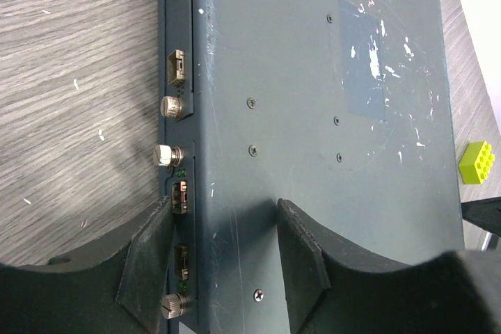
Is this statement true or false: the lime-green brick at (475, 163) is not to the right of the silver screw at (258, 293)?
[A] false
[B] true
A
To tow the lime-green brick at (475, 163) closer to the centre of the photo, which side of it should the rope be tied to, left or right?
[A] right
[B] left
B
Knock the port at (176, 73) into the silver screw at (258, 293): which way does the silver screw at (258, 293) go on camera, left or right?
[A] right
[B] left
A
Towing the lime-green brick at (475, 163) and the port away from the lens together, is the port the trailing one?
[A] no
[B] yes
B
